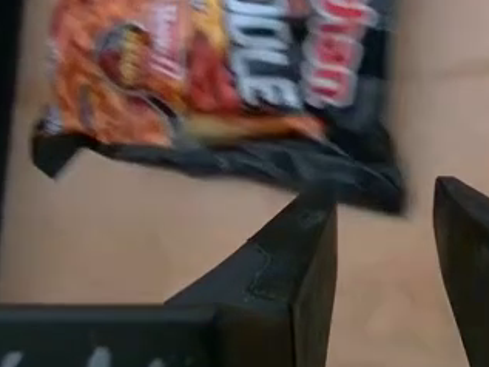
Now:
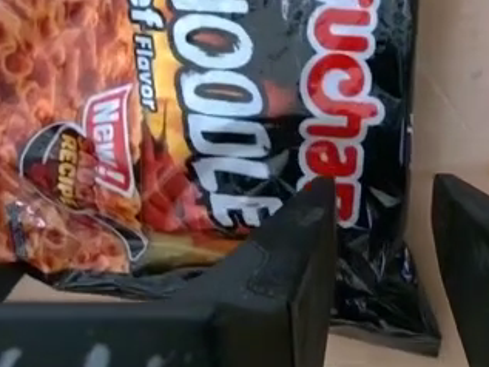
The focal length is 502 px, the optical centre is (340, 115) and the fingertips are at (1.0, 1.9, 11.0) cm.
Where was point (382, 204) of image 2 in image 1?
[371, 92]
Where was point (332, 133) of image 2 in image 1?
[337, 31]
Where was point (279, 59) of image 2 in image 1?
out of view
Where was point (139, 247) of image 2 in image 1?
[179, 125]
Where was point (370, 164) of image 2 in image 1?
[364, 58]
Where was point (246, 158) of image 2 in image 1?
[271, 49]
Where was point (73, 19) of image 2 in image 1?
out of view
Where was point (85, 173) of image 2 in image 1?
[145, 61]
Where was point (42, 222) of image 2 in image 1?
[104, 101]
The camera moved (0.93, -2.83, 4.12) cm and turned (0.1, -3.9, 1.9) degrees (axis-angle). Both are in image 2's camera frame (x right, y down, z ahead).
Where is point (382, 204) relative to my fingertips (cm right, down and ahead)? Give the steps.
Match in image 1: (371, 92)
Lens distortion: small
Without the rotation = (371, 92) rotated by (-0.1, 3.9, -1.9) degrees = (405, 91)
Parallax in y = 91 − 204 = -113 px
Pixels from centre = 91 − 115 = -24 px
Depth = (focal length × move down − pixels from centre × move ahead) / parallax = (502 × (-2.83) − (-24) × 4.12) / (-113) = (-1420.66 − (-98.88)) / (-113) = -1321.78 / (-113) = 11.7 cm
Right of the camera = (x − centre x) × depth / focal length = (382 − 340) × 11.7 / 502 = 1.0 cm
Down from the camera = (y − centre y) × depth / focal length = (204 − 115) × 11.7 / 502 = 2.1 cm
From the fingertips = (right, down, depth) − fingertips = (1.0, 2.1, 11.7) − (1.0, 1.9, 11.0) = (0.0, 0.2, 0.7) cm
Would closing now pinch that exact spot? maybe
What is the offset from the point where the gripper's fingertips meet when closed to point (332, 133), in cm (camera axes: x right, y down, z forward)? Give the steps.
Match in image 1: (337, 31)
Lens distortion: small
Without the rotation = (337, 31) rotated by (-0.1, 3.9, -1.9) degrees = (368, 31)
Parallax in y = 31 − 133 = -102 px
Pixels from centre = 31 − 115 = -84 px
Depth = (focal length × move down − pixels from centre × move ahead) / parallax = (502 × (-2.83) − (-84) × 4.12) / (-102) = (-1420.66 − (-346.08)) / (-102) = -1074.58 / (-102) = 10.5 cm
Right of the camera = (x − centre x) × depth / focal length = (332 − 340) × 10.5 / 502 = -0.2 cm
Down from the camera = (y − centre y) × depth / focal length = (133 − 115) × 10.5 / 502 = 0.4 cm
From the fingertips = (right, down, depth) − fingertips = (-0.2, 0.4, 10.5) − (1.0, 1.9, 11.0) = (-1.2, -1.5, -0.5) cm
Would closing now pinch that exact spot? maybe
